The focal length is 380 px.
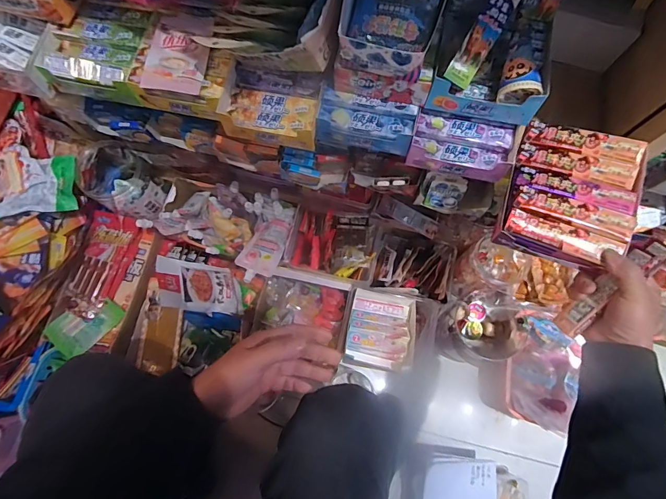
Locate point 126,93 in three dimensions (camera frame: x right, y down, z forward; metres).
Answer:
(-0.290, -0.219, 0.526)

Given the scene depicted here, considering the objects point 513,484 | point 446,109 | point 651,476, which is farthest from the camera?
point 513,484

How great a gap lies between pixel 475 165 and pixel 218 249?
1.802 feet

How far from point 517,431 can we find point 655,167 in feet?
2.00

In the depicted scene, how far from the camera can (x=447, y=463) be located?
0.76 m

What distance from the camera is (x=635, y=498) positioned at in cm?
33.8

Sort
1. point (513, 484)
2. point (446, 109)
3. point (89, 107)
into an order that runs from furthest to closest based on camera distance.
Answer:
point (513, 484), point (89, 107), point (446, 109)

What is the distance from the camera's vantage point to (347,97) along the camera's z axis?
49.3 cm

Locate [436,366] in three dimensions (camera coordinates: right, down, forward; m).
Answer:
(0.241, 0.273, 0.875)

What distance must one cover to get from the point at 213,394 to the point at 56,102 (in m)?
0.60

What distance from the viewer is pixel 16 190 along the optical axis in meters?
0.72

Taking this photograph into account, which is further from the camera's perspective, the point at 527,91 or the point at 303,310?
the point at 303,310

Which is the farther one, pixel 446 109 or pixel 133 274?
pixel 133 274

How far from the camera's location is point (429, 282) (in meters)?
0.88

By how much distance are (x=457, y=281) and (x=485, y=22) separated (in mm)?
575

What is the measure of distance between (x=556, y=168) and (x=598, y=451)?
0.31 meters

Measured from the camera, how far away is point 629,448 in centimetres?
36.1

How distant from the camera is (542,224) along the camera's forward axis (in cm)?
43.0

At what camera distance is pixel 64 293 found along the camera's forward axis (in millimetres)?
790

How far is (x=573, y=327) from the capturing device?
443 millimetres

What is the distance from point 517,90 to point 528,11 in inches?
4.15

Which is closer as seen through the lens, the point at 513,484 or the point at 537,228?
the point at 537,228

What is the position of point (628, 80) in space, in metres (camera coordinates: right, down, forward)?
(0.393, -0.225, 0.502)
